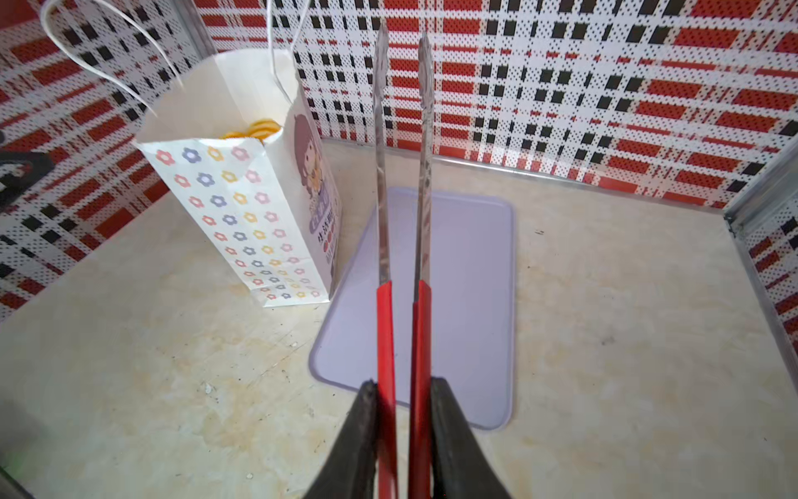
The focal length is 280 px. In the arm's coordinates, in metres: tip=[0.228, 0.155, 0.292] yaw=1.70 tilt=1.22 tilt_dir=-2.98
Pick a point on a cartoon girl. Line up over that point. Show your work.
Cartoon girl: pixel (306, 149)
Where the gripper would land: (401, 403)
Offset right in the image ≈ -0.110 m
Offset up in the image ≈ 0.257 m
Image right, in the arm's axes = (cos(yaw), sin(yaw)) = (cos(1.70), sin(1.70)) = (-0.129, 0.992)
Image up, in the arm's axes = (-sin(yaw), cos(yaw)) = (-0.992, -0.129)
Move = offset right × image right + offset up × image up = -0.110 × (-0.129, 0.992) + 0.257 × (-0.992, -0.129) = (-0.241, -0.142) m
New position = tip + move = (0.228, 0.155) + (-0.241, -0.142) = (-0.013, 0.013) m
Length of the move = √((-0.241)² + (-0.142)²) = 0.280 m
Already lined up (within 0.02 m)? 0.280 ≥ 0.02, so no
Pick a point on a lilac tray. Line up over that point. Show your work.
Lilac tray: pixel (472, 277)
Where the gripper would land: (401, 403)
Offset right in the image ≈ 0.093 m
Offset up in the image ≈ 0.239 m
Image right, in the arm's axes = (cos(yaw), sin(yaw)) = (cos(1.70), sin(1.70)) = (-0.129, 0.992)
Image up, in the arm's axes = (-sin(yaw), cos(yaw)) = (-0.992, -0.129)
Move = offset right × image right + offset up × image up = 0.093 × (-0.129, 0.992) + 0.239 × (-0.992, -0.129) = (-0.249, 0.061) m
New position = tip + move = (0.228, 0.155) + (-0.249, 0.061) = (-0.021, 0.216) m
Length of the move = √((-0.249)² + 0.061²) = 0.256 m
Already lined up (within 0.02 m)? 0.256 ≥ 0.02, so no
